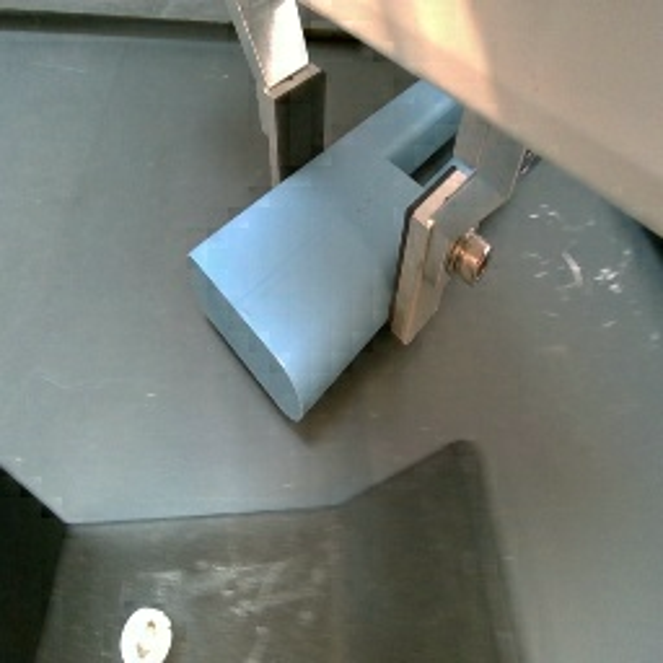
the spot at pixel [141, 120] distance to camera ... 196 mm
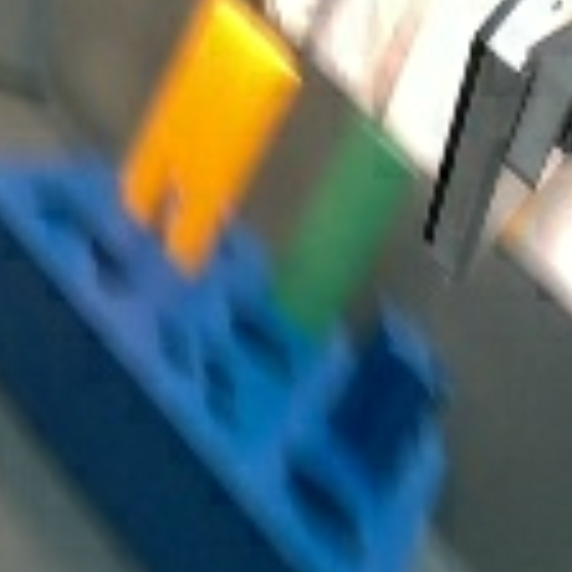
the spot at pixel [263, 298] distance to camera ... 477 mm
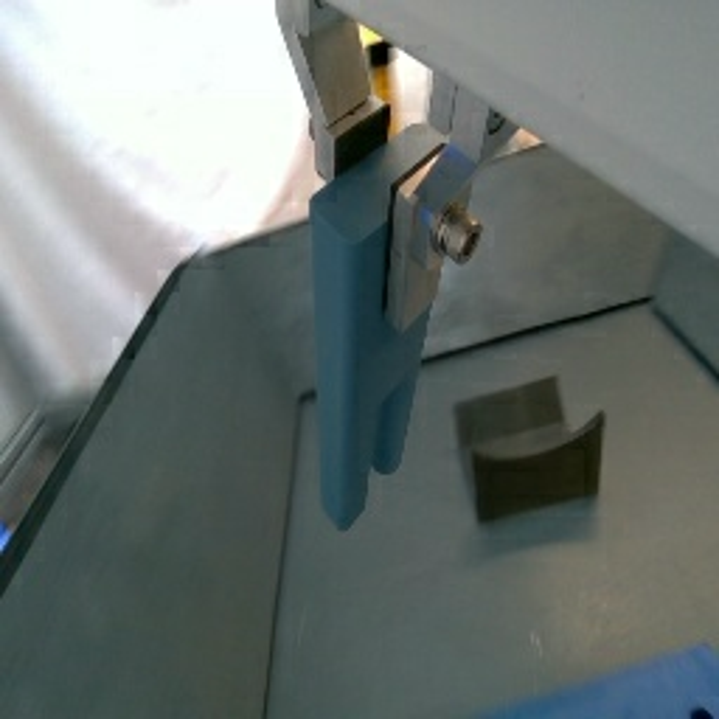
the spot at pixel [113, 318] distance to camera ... 840 mm
